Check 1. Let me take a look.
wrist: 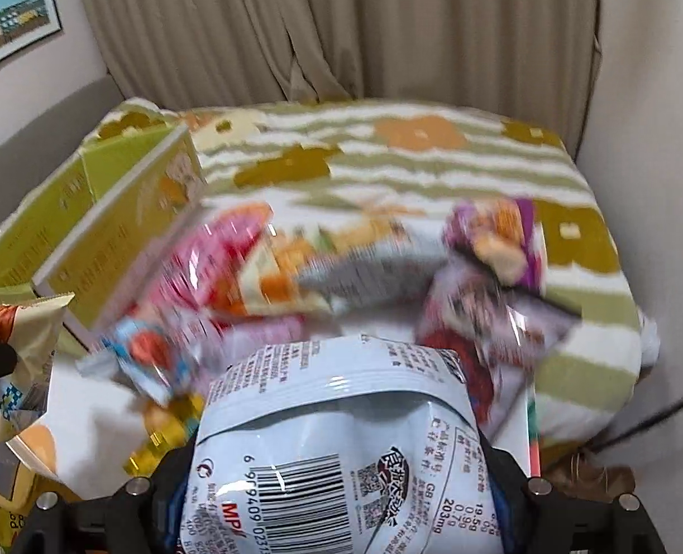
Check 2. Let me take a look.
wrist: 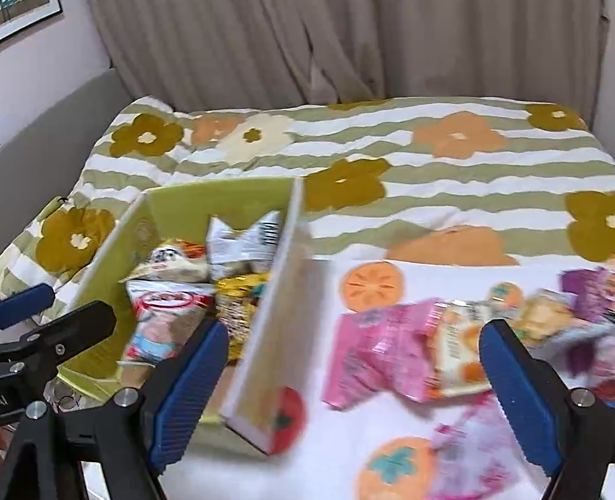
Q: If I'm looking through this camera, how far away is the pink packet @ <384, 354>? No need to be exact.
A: About 12 inches
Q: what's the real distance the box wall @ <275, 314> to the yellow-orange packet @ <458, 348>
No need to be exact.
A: About 7 inches
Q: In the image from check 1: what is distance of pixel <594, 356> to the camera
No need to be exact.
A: About 17 inches
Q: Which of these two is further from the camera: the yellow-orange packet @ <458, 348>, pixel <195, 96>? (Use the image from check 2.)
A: Pixel <195, 96>
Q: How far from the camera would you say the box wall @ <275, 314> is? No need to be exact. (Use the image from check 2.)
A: About 13 inches
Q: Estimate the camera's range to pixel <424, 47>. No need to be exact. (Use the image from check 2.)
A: About 43 inches
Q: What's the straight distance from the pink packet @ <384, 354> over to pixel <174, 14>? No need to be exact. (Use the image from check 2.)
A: About 61 inches
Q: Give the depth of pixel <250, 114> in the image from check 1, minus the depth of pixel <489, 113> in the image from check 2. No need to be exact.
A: 6 inches
